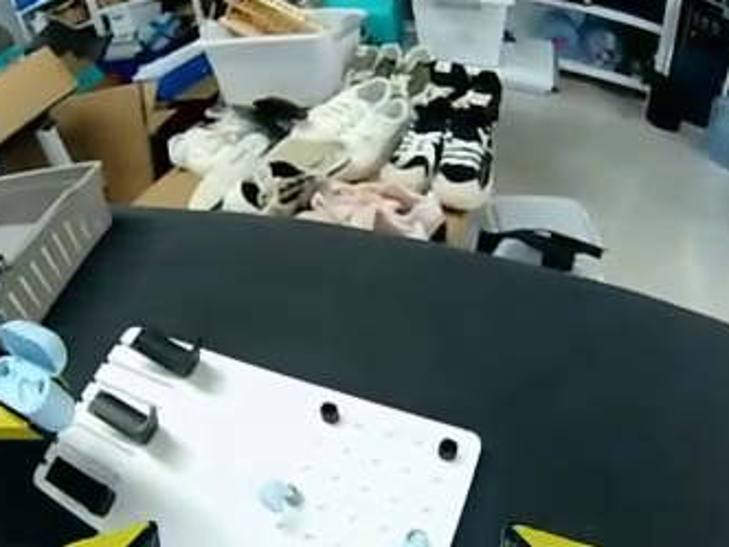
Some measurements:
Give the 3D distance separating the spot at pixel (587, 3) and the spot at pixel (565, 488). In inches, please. 114 in
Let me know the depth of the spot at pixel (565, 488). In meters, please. 0.25 m
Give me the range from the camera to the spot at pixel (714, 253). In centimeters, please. 154 cm
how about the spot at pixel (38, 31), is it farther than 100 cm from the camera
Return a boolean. True
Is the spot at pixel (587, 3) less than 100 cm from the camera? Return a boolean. False
